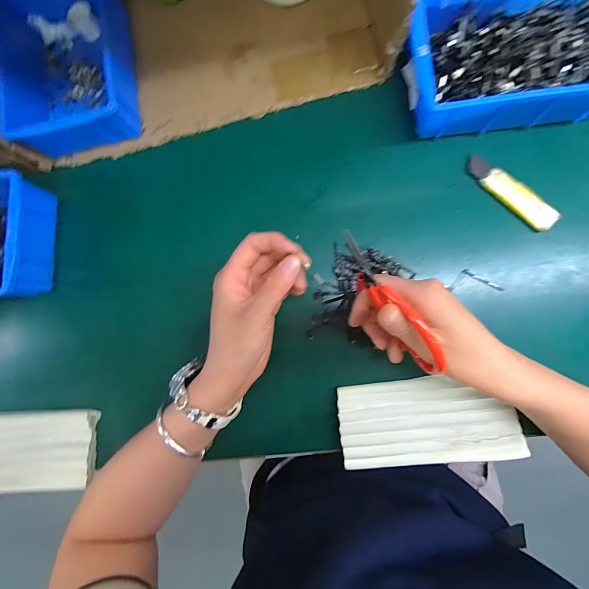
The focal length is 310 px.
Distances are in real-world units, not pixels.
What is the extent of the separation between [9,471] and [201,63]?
22.89 inches

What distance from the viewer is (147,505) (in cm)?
30.0

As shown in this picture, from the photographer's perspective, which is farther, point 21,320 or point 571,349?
point 21,320

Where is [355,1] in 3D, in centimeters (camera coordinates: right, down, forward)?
(7.4, -35.5, 35.2)

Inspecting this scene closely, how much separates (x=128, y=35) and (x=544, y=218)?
53.7 centimetres

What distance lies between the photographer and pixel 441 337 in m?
0.228

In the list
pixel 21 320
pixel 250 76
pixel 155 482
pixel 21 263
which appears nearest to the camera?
pixel 155 482

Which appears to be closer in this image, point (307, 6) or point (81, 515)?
point (81, 515)

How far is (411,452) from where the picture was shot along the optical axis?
0.320 metres

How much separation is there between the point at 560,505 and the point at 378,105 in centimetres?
55.9

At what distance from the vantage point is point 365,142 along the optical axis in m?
0.360

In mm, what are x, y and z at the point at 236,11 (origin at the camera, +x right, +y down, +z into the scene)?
(-74, -365, 375)

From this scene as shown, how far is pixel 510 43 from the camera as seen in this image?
0.287m

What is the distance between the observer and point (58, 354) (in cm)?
44.9

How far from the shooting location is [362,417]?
324 millimetres

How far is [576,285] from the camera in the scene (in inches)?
12.56

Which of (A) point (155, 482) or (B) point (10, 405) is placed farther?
(B) point (10, 405)

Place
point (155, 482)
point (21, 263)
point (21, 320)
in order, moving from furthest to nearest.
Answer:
1. point (21, 320)
2. point (21, 263)
3. point (155, 482)

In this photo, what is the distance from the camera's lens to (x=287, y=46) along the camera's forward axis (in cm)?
36.4

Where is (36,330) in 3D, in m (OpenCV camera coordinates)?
(-0.355, 0.047, 0.430)

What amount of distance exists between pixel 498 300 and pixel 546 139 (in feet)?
0.616

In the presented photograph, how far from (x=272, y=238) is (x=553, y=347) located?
1.002ft
